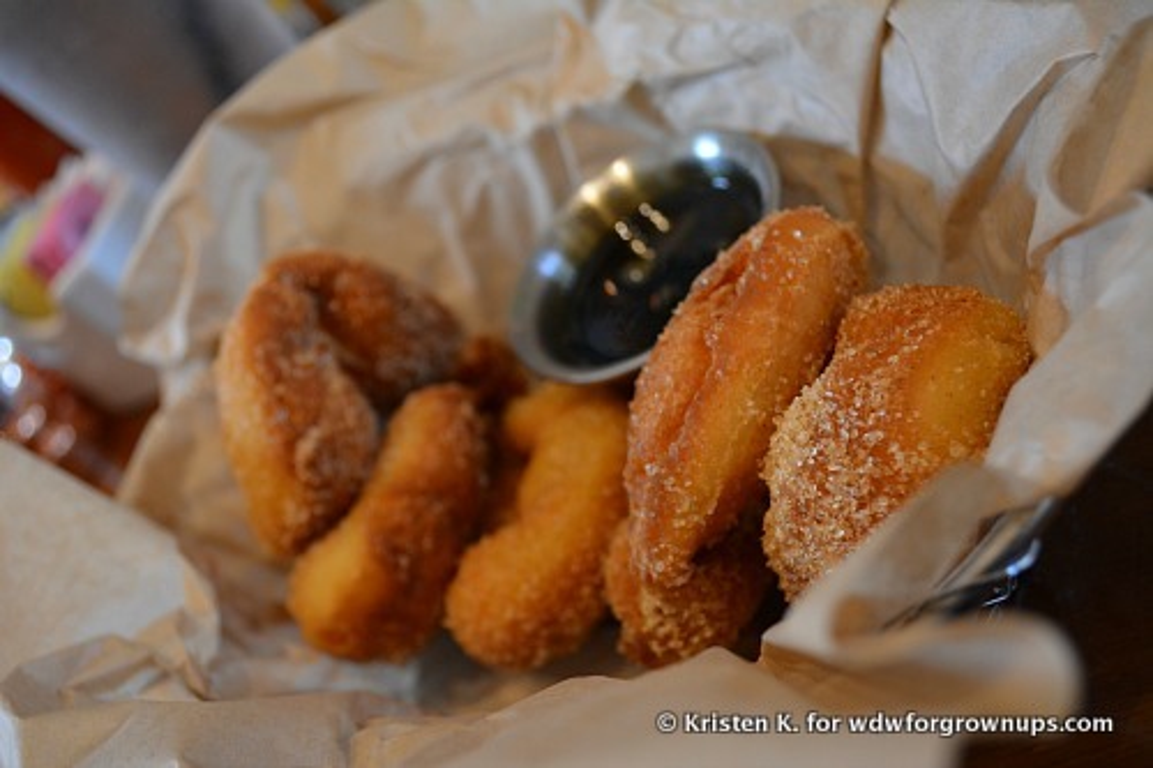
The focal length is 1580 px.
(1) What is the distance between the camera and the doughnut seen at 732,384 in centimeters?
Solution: ~27.3 centimeters
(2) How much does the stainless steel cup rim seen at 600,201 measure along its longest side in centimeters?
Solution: ~7.0 centimeters
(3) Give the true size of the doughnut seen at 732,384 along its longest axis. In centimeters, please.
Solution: ~7.1 centimeters
